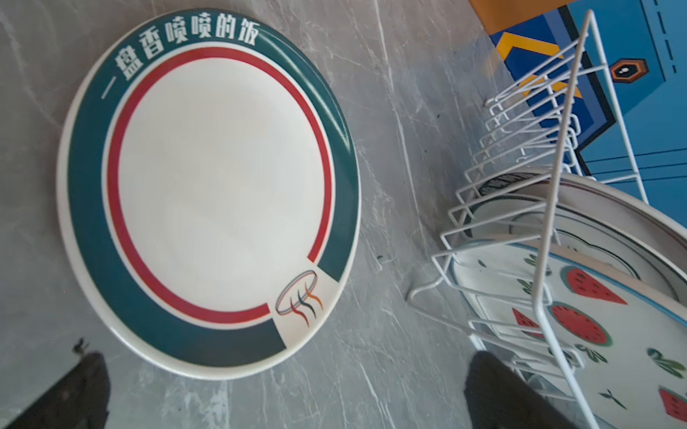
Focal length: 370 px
Estimate, in the real 3D scene, the distance from the dark-rimmed plate located at x=208, y=193 to the watermelon plate located at x=668, y=371. Tell me briefly. The distance is about 31.1cm.
Estimate, in the real 3D scene, the distance from point x=334, y=328 to point x=179, y=215. Tell me briefly. The distance is about 13.4cm.
Estimate, in the real 3D scene, the distance from point x=650, y=264 to point x=62, y=282. Tell me briefly. The distance is about 34.7cm.
Estimate, in the real 3D scene, the distance from point x=408, y=393 to point x=651, y=231. Tell me briefly. The distance is about 20.0cm.
I want to know how far the watermelon plate located at x=668, y=371 is from the camera. Tell me briefly. Its depth is about 28.6cm.
Estimate the distance between the camera and point x=90, y=109. Tell me briefly. I'd say 13.8cm.
I'd like the distance from the camera to point x=334, y=328. Tell me briefly. That's 26.5cm.
